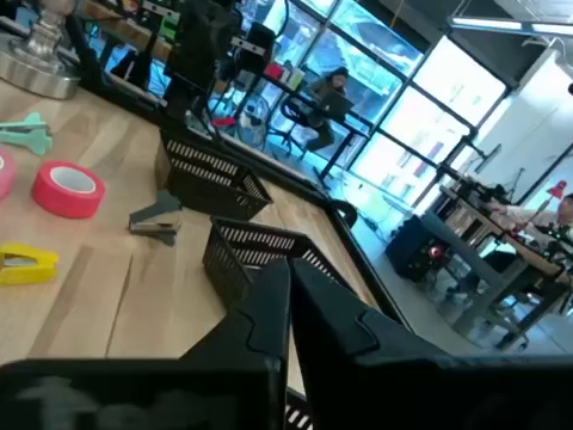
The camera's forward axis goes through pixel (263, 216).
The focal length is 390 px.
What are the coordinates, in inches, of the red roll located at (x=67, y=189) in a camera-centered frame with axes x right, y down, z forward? (-6.9, -0.9, 13.9)
